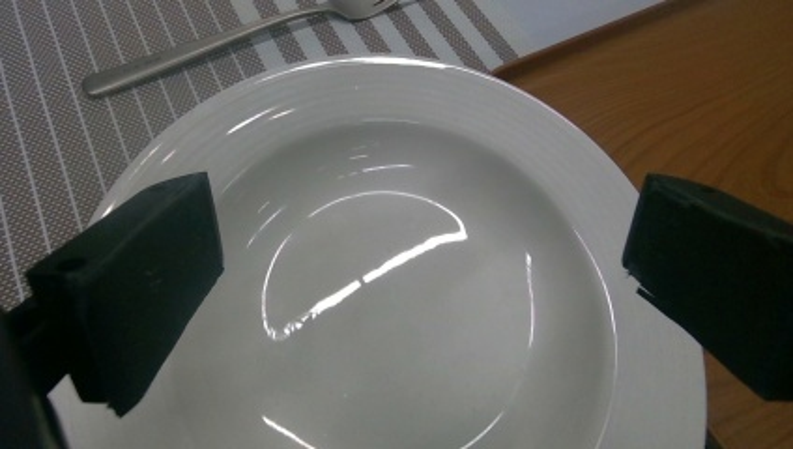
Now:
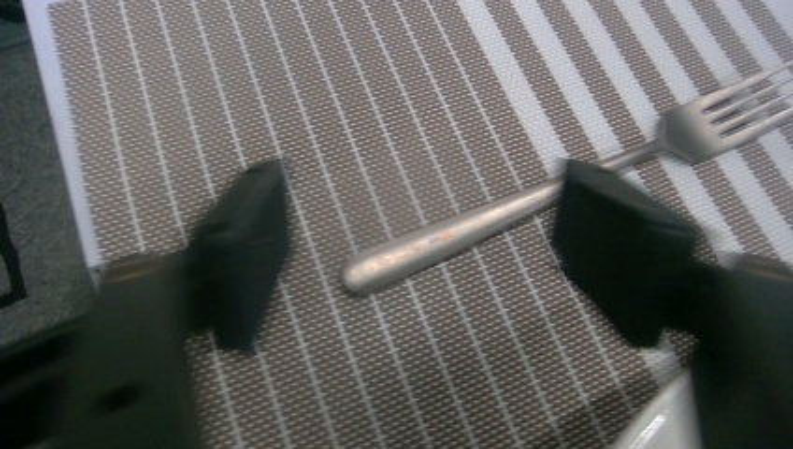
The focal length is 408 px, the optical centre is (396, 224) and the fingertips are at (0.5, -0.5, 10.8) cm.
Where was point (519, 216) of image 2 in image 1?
[219, 49]
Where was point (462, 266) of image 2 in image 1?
[176, 82]
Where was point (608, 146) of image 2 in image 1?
[288, 5]
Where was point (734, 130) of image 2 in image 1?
[385, 2]
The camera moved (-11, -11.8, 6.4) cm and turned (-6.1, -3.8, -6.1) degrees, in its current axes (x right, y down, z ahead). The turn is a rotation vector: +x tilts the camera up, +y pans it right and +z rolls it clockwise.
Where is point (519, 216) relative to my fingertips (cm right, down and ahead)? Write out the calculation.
Same point in image 1: (219, 49)
Lens distortion: small
Corrected for the turn = (219, 49) rotated by (6.1, 3.8, 6.1) degrees = (264, -17)
Parallax in x = 264 − 519 = -255 px
Pixels from centre = 264 − 396 = -132 px
Depth = (focal length × move right − pixels from centre × move ahead) / parallax = (408 × (-11) − (-132) × 6.4) / (-255) = (-4488 − (-844.8)) / (-255) = -3643.2 / (-255) = 14.3 cm
Right of the camera = (x − centre x) × depth / focal length = (519 − 396) × 14.3 / 408 = 4.3 cm
Down from the camera = (y − centre y) × depth / focal length = (216 − 224) × 14.3 / 408 = -0.3 cm
From the fingertips = (right, down, depth) − fingertips = (4.3, -0.3, 14.3) − (0.5, -0.5, 10.8) = (3.8, 0.2, 3.5) cm
Is that point where the fingertips would close? no
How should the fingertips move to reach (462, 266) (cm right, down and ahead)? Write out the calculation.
Same point in image 1: (176, 82)
Lens distortion: small
Corrected for the turn = (176, 82) rotated by (6.1, 3.8, 6.1) degrees = (219, 15)
Parallax in y = 15 − 266 = -251 px
Pixels from centre = 15 − 224 = -209 px
Depth = (focal length × move down − pixels from centre × move ahead) / parallax = (408 × (-11.8) − (-209) × 6.4) / (-251) = (-4814.4 − (-1337.6)) / (-251) = -3476.8 / (-251) = 13.9 cm
Right of the camera = (x − centre x) × depth / focal length = (462 − 396) × 13.9 / 408 = 2.2 cm
Down from the camera = (y − centre y) × depth / focal length = (266 − 224) × 13.9 / 408 = 1.4 cm
From the fingertips = (right, down, depth) − fingertips = (2.2, 1.4, 13.9) − (0.5, -0.5, 10.8) = (1.7, 1.9, 3.1) cm
Is that point where the fingertips would close? no
